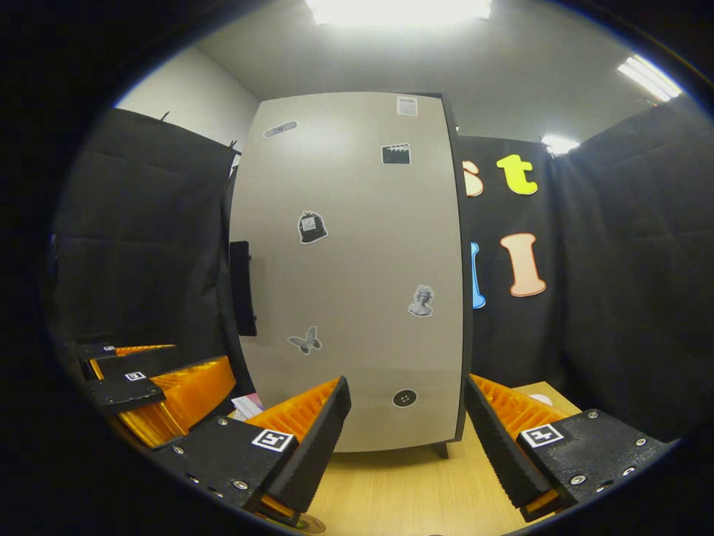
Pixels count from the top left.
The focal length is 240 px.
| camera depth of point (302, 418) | 8.8 cm |
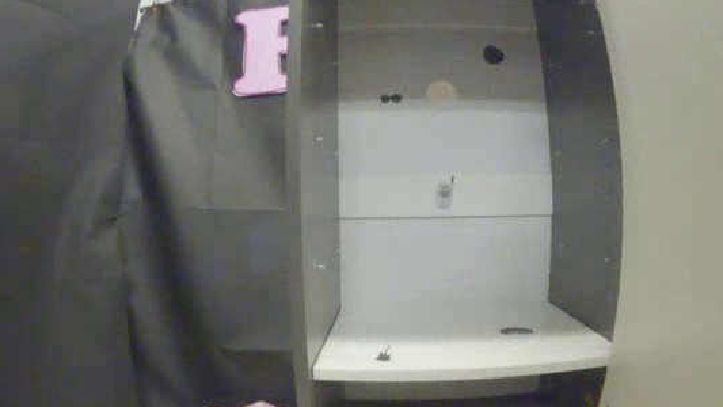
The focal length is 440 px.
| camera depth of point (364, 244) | 75.6 cm |
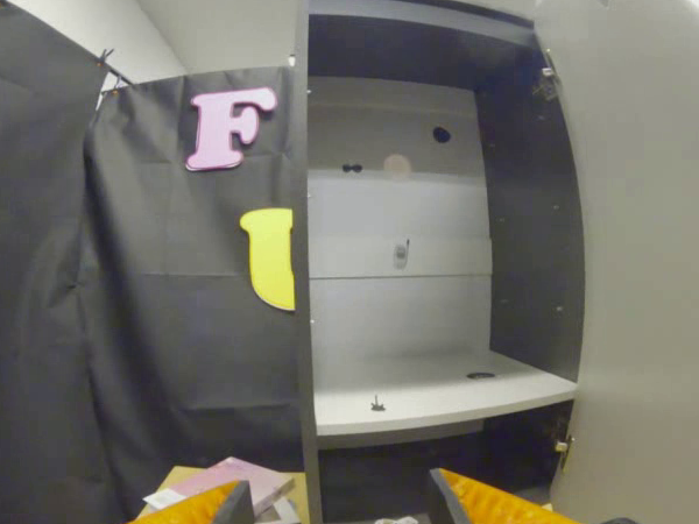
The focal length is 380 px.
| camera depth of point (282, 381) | 95.3 cm |
